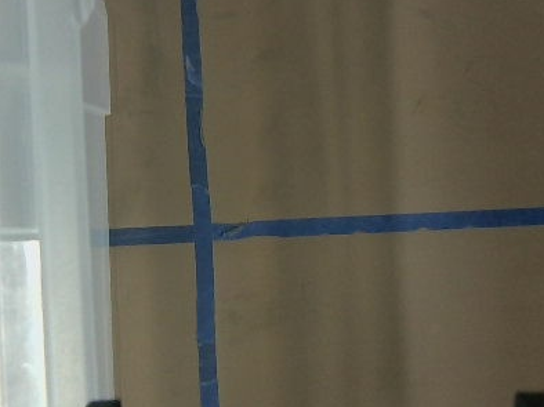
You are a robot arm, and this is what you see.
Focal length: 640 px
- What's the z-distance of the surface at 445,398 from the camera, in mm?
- approximately 360 mm
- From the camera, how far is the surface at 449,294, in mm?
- approximately 356 mm
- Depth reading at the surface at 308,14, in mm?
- approximately 348 mm
